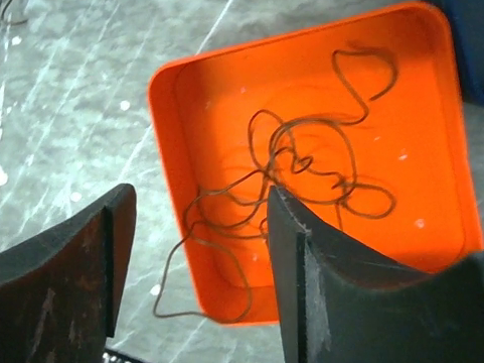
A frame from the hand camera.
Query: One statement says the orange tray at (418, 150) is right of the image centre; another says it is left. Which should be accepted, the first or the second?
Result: the first
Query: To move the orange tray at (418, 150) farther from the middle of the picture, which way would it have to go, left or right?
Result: right
